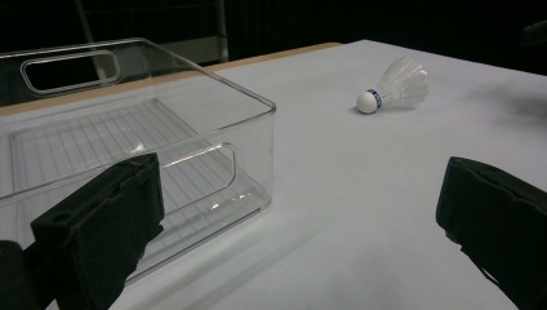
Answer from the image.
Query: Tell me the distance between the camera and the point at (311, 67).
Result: 49.8 centimetres
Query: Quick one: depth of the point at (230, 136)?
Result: 15.3 centimetres
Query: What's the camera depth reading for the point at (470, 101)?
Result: 38.2 centimetres
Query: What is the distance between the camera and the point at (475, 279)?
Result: 16.3 centimetres
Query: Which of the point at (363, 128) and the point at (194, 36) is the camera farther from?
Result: the point at (194, 36)
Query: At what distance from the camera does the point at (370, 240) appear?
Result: 18.5 centimetres
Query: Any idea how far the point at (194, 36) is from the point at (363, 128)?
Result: 172.7 centimetres
